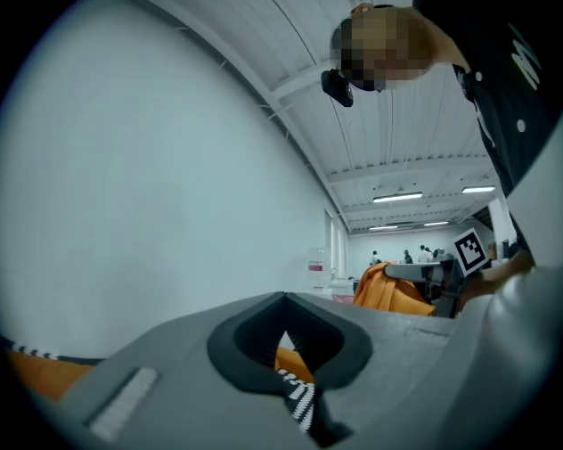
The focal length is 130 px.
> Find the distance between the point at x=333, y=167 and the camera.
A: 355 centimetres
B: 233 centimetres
B: 233 centimetres
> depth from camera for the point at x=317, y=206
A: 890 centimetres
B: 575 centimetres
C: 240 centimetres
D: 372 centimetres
C: 240 centimetres
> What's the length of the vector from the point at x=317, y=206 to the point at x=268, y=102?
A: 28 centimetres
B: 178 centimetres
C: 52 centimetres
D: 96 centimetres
B: 178 centimetres
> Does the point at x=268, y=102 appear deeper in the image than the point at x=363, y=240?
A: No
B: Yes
A: No
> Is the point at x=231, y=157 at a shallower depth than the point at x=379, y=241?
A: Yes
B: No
A: Yes
